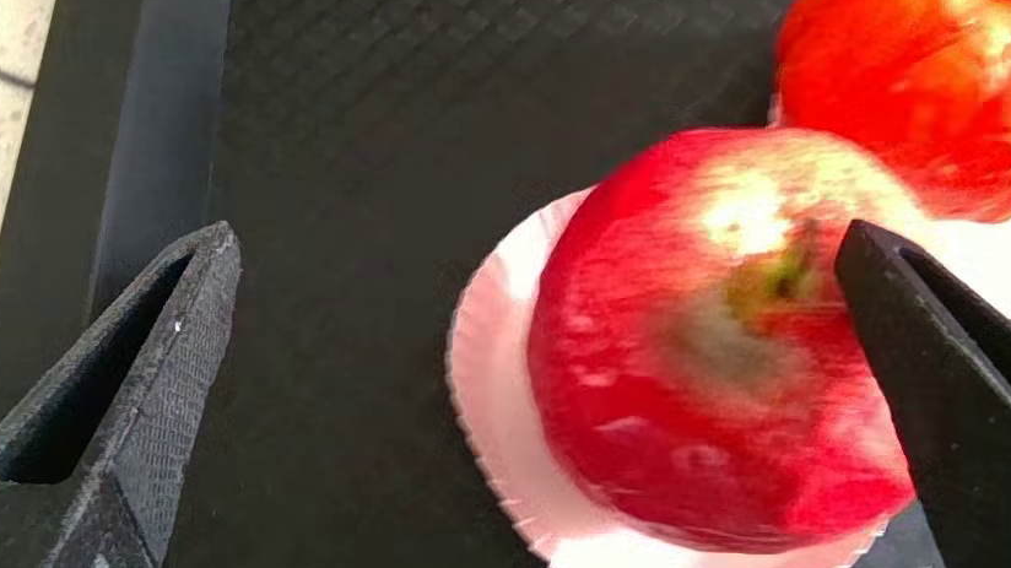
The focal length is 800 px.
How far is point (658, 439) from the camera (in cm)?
11.0
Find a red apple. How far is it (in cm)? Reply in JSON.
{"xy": [720, 432], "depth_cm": 10.7}
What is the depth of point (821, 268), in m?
0.113
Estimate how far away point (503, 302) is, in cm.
17.5
